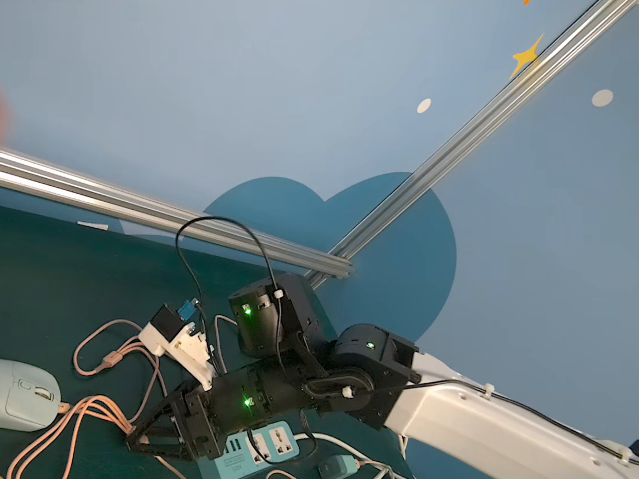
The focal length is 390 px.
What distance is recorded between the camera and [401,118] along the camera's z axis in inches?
29.78

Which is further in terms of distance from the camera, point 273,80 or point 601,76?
point 601,76

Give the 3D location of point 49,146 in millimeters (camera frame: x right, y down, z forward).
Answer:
(-341, -114, 448)

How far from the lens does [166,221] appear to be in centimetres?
57.1

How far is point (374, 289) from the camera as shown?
904mm

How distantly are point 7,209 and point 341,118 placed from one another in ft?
1.673

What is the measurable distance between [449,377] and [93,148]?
0.482m

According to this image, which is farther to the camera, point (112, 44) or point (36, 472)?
point (112, 44)

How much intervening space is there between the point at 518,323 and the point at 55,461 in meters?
0.755

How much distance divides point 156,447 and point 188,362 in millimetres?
90

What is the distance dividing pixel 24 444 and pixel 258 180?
1.657ft

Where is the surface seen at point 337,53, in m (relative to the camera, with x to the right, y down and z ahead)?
(0.015, -0.235, 0.598)

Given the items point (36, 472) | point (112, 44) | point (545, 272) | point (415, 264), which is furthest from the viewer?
point (415, 264)

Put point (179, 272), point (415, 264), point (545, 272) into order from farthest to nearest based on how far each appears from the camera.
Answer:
point (415, 264) > point (545, 272) > point (179, 272)

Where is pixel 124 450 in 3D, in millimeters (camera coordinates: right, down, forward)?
(-201, 205, 347)

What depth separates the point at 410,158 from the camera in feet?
2.788

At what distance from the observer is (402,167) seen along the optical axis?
85.7 cm

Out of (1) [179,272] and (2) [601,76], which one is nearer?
(1) [179,272]

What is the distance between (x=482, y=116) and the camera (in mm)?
841

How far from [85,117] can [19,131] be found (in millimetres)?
79

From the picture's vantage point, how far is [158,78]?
0.477 meters

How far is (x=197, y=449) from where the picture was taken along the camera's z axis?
32.1cm

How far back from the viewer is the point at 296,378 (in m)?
0.332
